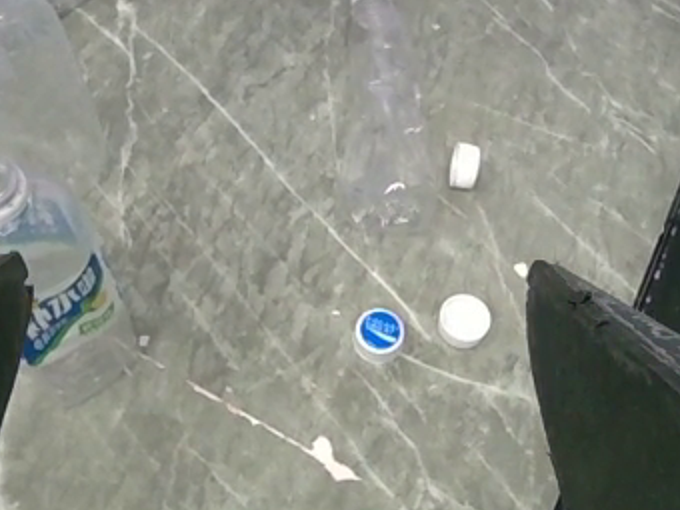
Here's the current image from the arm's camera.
Question: Compute the depth of pixel [3, 9] in camera coordinates.
Answer: Approximately 423 mm.

Question: Tell me the distance between pixel [637, 347] and pixel [355, 341].
Answer: Approximately 430 mm.

Question: Which one is farther, camera-wise: pixel [637, 347] or pixel [219, 279]?
Answer: Pixel [219, 279].

Question: i need the depth for pixel [79, 177]
Answer: Approximately 582 mm.

Question: Pixel [355, 235] is how far from the camera?
Answer: Approximately 576 mm.

Question: From where this photo was taken, how far away is pixel [611, 393]?
Answer: Approximately 112 mm.

